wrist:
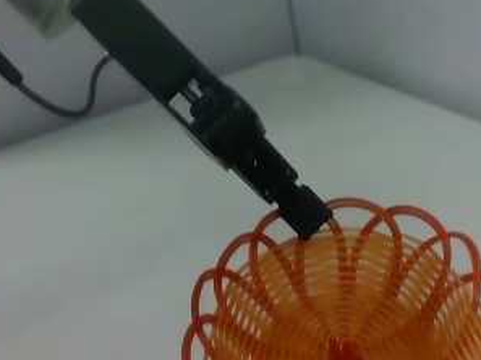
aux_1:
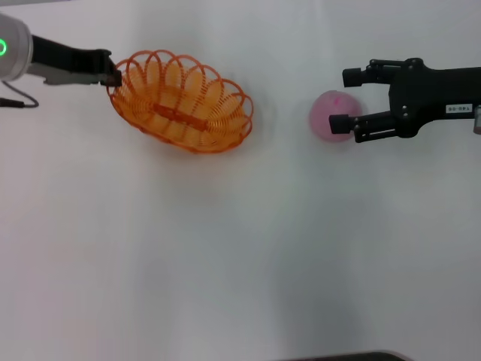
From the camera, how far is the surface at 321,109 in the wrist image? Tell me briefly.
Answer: Maybe 32.6 inches.
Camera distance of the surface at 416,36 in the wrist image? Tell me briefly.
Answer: 31.6 inches, roughly.
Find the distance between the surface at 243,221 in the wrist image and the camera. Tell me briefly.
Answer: The depth is 26.1 inches.
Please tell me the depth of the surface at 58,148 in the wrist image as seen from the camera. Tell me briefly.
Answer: Depth: 33.9 inches.
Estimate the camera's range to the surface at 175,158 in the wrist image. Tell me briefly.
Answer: Roughly 31.1 inches from the viewpoint.
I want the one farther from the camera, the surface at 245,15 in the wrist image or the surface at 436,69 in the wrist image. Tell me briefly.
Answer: The surface at 245,15 in the wrist image is farther.
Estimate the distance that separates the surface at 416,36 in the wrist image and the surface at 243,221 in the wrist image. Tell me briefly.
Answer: Estimated: 9.7 inches.
